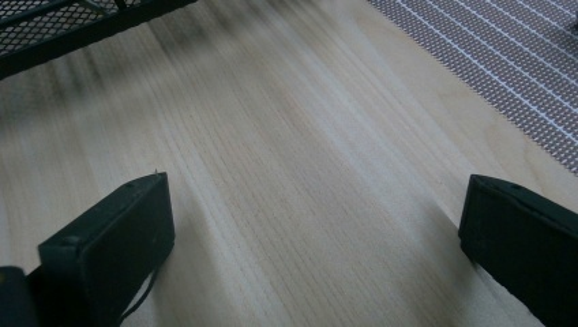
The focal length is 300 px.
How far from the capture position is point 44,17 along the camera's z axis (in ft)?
0.47

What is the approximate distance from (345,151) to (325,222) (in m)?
0.03

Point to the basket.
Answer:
[60, 27]

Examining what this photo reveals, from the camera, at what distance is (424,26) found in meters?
0.14

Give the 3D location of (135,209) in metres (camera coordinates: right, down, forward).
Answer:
(-0.035, 0.010, 0.067)

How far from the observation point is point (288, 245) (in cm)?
9.6

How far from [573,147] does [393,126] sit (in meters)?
0.07

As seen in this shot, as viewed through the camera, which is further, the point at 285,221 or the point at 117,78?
the point at 117,78

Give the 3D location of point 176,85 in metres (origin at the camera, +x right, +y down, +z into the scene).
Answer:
(-0.048, -0.033, 0.126)

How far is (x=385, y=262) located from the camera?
9.3cm

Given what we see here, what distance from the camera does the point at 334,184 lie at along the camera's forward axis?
0.345 ft

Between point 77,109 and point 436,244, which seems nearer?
point 436,244

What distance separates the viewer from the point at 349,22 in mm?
142

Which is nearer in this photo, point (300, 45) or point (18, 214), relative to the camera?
point (18, 214)

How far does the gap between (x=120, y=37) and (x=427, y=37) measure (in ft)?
0.47

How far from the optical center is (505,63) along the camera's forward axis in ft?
0.42

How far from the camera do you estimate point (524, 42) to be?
0.14m

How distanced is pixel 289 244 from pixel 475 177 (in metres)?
0.06
